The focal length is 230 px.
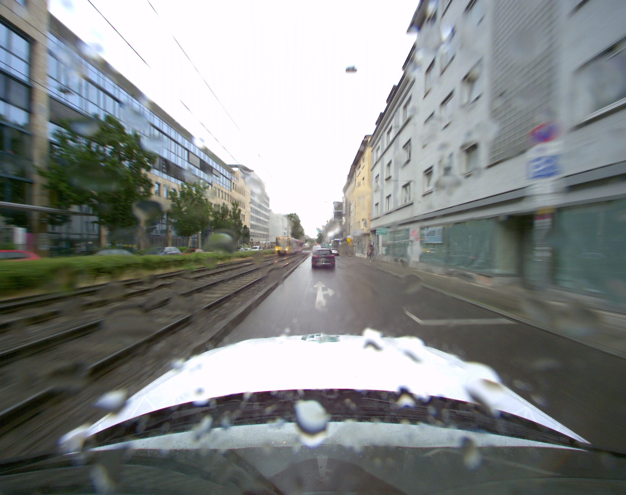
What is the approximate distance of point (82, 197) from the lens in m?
16.8

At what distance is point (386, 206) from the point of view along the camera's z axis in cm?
2233

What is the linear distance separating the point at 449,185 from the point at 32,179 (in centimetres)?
2711

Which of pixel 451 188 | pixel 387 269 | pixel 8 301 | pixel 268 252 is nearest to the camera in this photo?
pixel 8 301

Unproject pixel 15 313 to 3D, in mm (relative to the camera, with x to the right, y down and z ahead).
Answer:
(-7084, 1569, 5501)

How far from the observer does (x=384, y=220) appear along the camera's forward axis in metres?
22.4

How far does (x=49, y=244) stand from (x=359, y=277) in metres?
22.9

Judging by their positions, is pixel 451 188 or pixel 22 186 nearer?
pixel 451 188

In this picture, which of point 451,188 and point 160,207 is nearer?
point 451,188

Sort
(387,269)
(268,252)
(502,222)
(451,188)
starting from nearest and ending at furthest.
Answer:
(502,222), (451,188), (387,269), (268,252)

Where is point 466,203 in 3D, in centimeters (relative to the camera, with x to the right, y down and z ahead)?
(620, -177, 975)

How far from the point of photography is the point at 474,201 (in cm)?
900

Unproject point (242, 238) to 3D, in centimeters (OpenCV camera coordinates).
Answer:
(-1712, -171, 5357)

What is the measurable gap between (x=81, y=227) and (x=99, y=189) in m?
5.69

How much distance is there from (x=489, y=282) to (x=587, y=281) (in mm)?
3094

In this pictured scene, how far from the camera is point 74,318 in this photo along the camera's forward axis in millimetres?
5110

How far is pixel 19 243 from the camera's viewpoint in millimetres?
13047

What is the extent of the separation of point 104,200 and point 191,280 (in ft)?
52.9

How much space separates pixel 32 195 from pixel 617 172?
2906 cm

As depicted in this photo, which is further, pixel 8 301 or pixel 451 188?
pixel 451 188

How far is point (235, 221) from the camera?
47.8 metres

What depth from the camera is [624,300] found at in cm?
471

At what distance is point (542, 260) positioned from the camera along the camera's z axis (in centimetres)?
805
